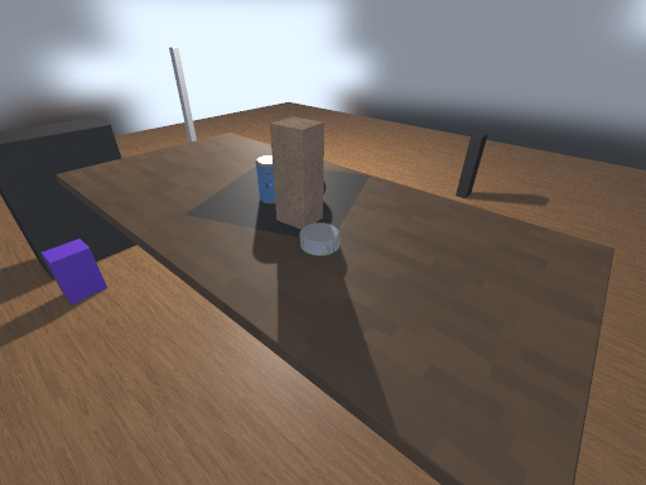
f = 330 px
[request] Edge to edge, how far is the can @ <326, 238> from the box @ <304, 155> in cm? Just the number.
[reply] 2.8
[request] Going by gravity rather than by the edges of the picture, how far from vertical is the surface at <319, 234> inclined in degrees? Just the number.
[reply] 90
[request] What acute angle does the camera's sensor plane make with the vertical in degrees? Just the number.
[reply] 33
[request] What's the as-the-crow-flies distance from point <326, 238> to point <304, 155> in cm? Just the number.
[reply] 17.2
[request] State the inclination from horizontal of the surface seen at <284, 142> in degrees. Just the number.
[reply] 90
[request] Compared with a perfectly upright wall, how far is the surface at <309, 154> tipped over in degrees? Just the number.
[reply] 0
